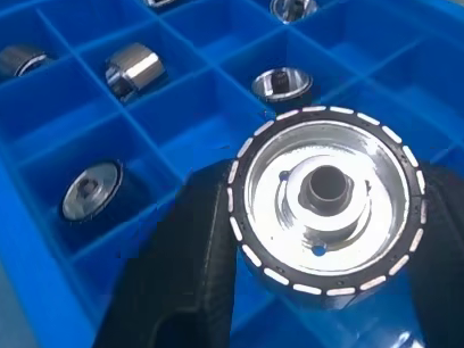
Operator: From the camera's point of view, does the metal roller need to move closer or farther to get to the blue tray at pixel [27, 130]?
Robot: farther
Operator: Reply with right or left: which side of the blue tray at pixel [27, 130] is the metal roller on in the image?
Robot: right
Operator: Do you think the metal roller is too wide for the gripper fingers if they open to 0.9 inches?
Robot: yes
